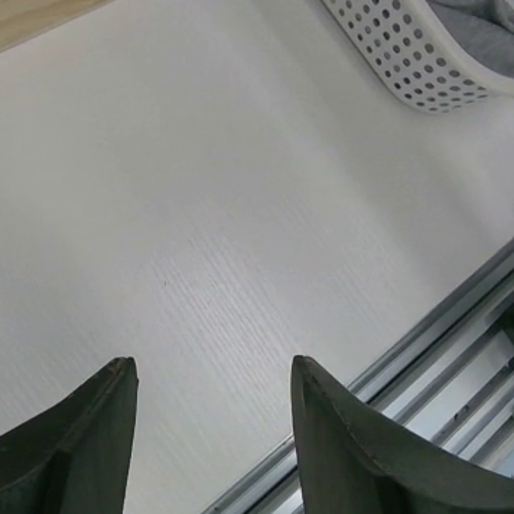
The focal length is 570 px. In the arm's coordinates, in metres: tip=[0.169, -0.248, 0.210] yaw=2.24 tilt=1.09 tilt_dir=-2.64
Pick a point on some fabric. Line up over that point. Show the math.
Fabric: at (494, 33)
Spot straight below the gripper: (110, 392)
Offset right in the picture: about 0.234 m
Offset up in the picture: about 0.234 m
Picture right, in the arm's axes = (cos(yaw), sin(yaw)) = (cos(2.24), sin(2.24)) = (-0.620, 0.784)
Picture up, in the arm's axes = (-sin(yaw), cos(yaw)) = (-0.784, -0.620)
Move = offset right * picture right + offset up * picture up = 0.234 * (-0.620, 0.784) + 0.234 * (-0.784, -0.620) = (-0.329, 0.038) m
Target = tip + move = (0.169, -0.248) + (-0.329, 0.038) = (-0.160, -0.210) m
Length of the move = sqrt((-0.329)^2 + 0.038^2) = 0.331 m
Already lined up (within 0.02 m)? 0.331 >= 0.02, so no
